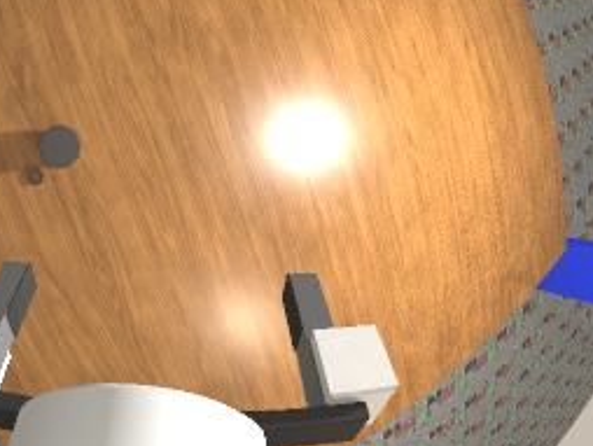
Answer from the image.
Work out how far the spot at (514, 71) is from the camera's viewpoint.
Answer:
72.4 cm
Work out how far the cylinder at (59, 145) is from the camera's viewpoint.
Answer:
30.7 cm
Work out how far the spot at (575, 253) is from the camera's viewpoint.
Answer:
121.4 cm
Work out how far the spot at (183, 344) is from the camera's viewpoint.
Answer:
46.0 cm
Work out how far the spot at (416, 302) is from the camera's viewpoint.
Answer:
64.3 cm
